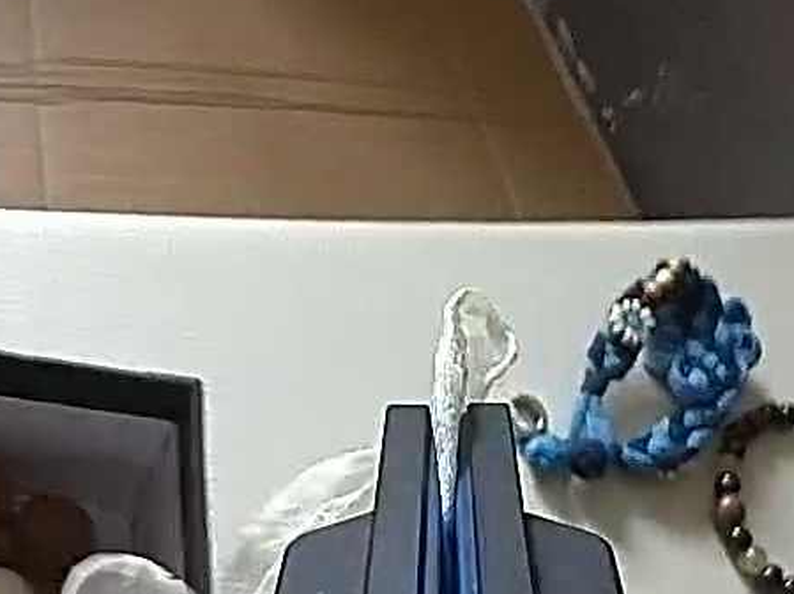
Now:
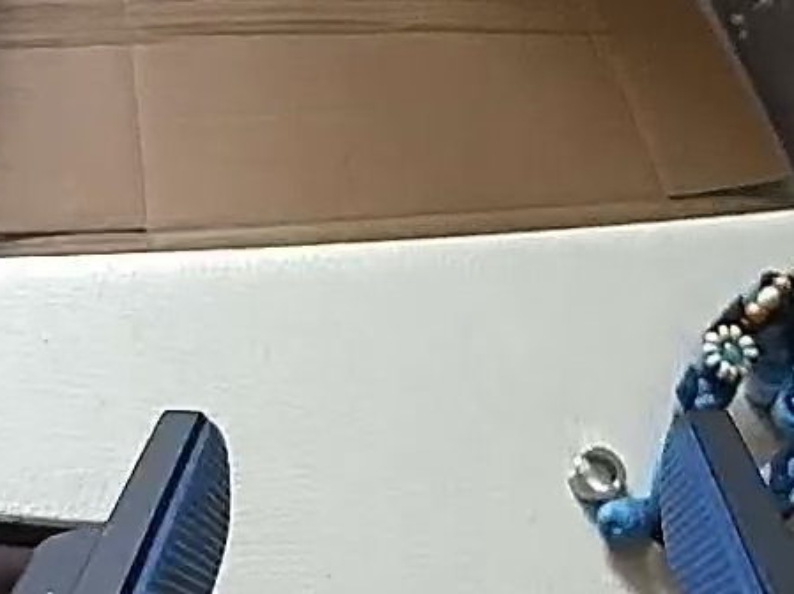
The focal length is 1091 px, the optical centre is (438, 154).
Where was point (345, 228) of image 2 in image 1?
hidden
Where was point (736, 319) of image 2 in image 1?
[636, 295]
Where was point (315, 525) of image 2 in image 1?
[289, 443]
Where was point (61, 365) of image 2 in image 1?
[68, 299]
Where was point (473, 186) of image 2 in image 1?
hidden
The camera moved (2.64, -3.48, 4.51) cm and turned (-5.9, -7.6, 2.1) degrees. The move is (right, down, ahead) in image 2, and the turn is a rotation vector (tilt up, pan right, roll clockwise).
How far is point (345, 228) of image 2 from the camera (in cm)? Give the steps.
In image 1: hidden, so can't triangulate
Depth by eye: about 79.7 cm
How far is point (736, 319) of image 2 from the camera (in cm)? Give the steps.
In image 1: (636, 295)
Lens distortion: too large to triangulate
Depth by eye: about 26.3 cm
